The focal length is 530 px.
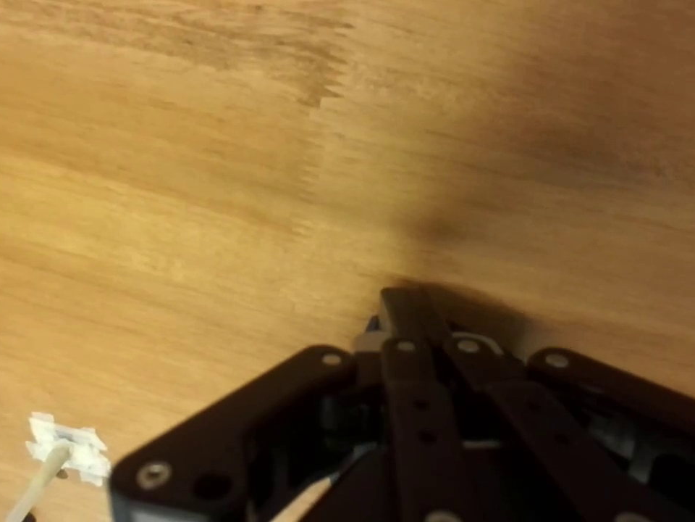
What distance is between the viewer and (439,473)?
0.259ft

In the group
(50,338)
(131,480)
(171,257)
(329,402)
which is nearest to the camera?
(131,480)

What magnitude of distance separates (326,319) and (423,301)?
0.162 feet

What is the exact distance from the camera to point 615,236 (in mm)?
169

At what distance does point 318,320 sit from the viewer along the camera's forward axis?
0.660 ft

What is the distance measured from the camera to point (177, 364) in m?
0.224

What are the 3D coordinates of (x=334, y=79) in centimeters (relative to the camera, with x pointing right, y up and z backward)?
(-0.4, 5.4, -15.9)

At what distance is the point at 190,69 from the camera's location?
6.47 inches

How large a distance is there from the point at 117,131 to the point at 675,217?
0.584 feet

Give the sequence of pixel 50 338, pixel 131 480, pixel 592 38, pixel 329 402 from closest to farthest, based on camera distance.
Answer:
pixel 131 480
pixel 329 402
pixel 592 38
pixel 50 338

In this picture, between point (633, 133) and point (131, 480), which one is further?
point (633, 133)

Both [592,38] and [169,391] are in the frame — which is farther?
[169,391]

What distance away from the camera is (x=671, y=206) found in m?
0.162

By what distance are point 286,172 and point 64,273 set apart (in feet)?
0.355

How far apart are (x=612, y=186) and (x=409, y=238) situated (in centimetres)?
6.1

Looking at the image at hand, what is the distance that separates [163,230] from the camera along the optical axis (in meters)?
0.193

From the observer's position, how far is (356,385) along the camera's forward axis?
0.400 feet

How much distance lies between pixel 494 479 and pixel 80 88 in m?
0.169

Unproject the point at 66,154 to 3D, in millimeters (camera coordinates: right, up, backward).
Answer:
(-101, 39, -185)

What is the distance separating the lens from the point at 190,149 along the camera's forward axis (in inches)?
6.96

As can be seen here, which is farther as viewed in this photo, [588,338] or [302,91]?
[588,338]

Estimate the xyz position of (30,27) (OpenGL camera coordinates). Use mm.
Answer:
(-103, 76, -165)
